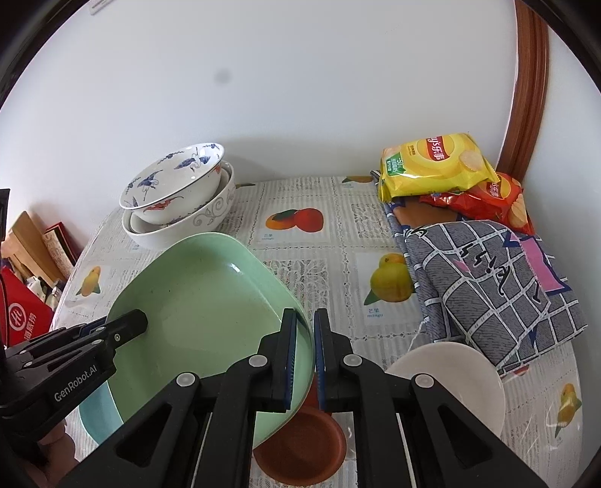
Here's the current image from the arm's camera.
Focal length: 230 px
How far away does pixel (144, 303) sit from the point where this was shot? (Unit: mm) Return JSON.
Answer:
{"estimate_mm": 138}
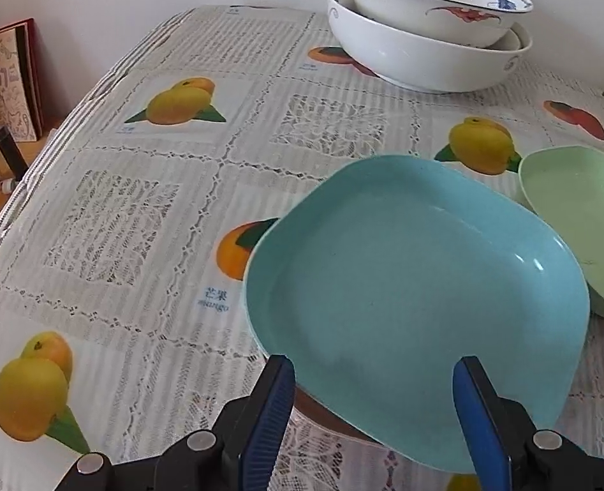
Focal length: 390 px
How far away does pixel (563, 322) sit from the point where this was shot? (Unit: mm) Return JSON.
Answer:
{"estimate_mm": 152}
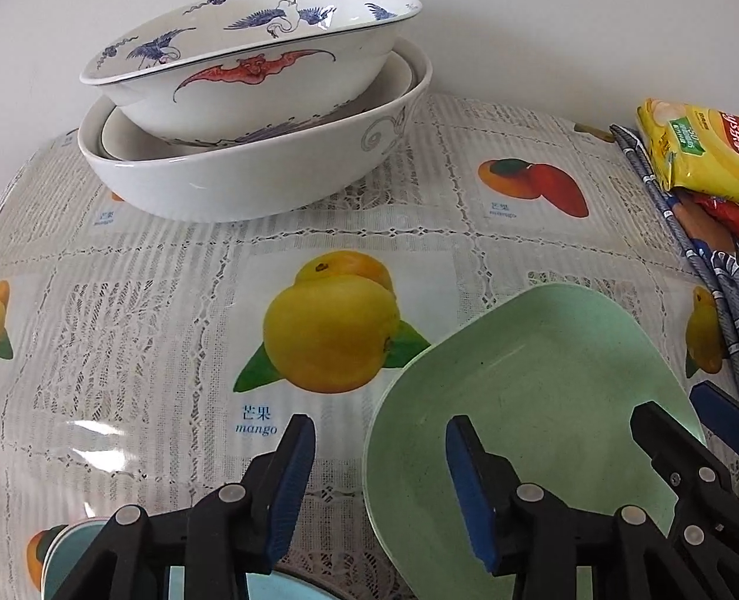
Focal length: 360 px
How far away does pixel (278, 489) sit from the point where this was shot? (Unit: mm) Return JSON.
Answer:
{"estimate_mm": 76}
